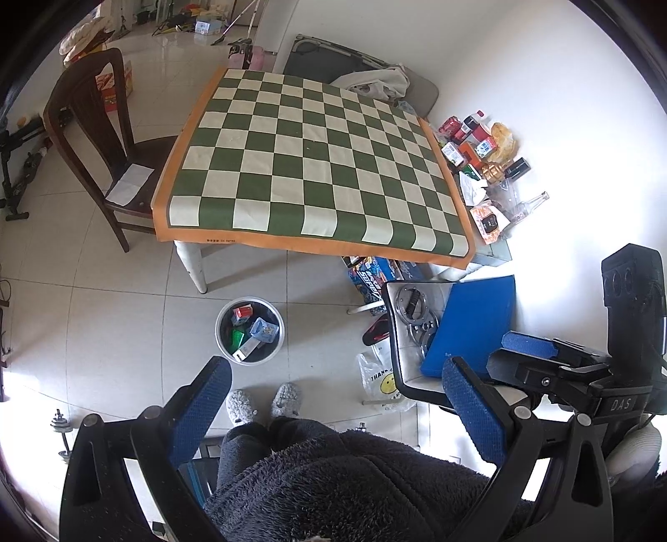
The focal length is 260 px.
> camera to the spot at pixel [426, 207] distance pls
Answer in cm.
73.5 cm
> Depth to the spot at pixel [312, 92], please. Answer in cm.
74.9 cm
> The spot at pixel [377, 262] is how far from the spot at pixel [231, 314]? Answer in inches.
27.1 in
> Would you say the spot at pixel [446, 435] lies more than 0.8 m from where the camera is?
Yes
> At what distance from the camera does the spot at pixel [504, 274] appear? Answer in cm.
93.1 cm
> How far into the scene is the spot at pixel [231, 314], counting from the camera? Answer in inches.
35.9 in
